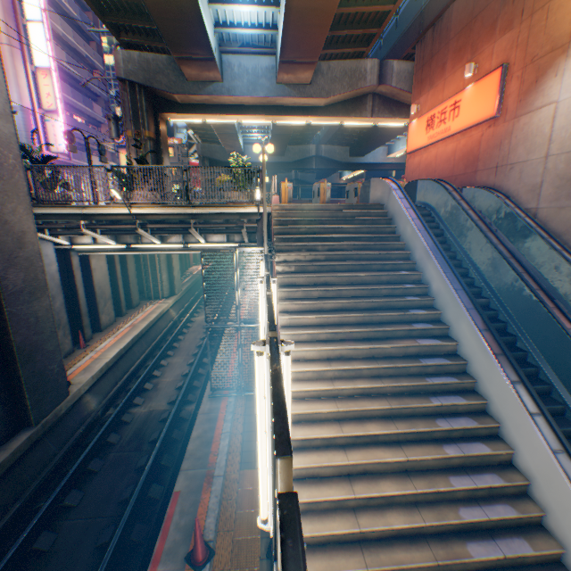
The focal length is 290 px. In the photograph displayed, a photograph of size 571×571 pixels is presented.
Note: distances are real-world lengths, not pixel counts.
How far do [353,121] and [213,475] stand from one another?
882 inches

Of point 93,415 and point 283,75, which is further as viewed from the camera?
point 283,75

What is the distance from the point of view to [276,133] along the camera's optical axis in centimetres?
2855

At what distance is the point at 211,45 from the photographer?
13891 mm

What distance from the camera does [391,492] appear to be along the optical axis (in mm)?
4562

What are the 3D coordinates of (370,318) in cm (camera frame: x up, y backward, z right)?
(-81, -692, 206)

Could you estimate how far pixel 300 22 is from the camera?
40.2ft

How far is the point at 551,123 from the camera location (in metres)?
8.57

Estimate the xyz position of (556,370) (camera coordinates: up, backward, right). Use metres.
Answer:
(-1.85, -6.19, 5.87)

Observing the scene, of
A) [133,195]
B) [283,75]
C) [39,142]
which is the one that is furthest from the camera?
[39,142]

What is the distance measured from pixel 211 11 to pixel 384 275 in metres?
15.4

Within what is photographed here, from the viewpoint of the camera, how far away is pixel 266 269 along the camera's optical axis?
5.08 m

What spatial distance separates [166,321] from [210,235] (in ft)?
29.5

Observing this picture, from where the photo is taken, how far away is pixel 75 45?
3108 centimetres

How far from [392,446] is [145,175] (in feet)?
34.1

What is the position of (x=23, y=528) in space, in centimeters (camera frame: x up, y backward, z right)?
(-569, -668, -613)

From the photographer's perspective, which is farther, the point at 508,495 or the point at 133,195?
the point at 133,195

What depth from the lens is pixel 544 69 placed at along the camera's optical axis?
8.75 metres

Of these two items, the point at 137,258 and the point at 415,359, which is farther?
the point at 137,258

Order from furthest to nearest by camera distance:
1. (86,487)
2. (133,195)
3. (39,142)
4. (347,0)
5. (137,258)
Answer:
(39,142), (137,258), (347,0), (133,195), (86,487)

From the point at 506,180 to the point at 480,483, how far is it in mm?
10063

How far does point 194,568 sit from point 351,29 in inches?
853

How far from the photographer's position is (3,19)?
22984 millimetres
